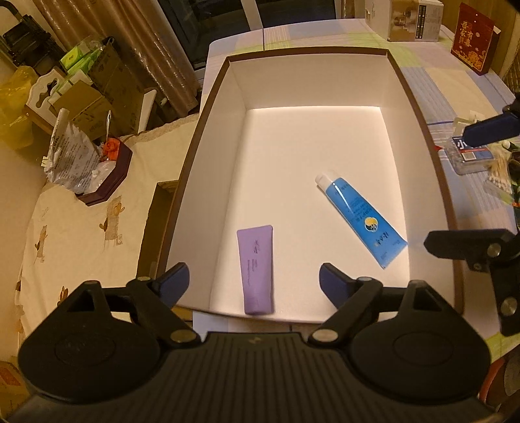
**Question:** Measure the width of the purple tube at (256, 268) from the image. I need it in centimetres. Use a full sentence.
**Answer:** In reality, the purple tube at (256, 268) is 3.7 cm wide.

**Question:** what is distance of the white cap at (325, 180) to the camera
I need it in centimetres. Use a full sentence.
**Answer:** The distance between the lens and the white cap at (325, 180) is 29.6 cm.

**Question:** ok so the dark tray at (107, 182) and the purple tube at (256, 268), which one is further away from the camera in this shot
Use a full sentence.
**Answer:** Of the dark tray at (107, 182) and the purple tube at (256, 268), the one sitting further away is the dark tray.

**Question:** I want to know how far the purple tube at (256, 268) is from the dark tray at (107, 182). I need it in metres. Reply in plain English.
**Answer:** Straight-line distance, the purple tube at (256, 268) to the dark tray at (107, 182): 0.783 m.

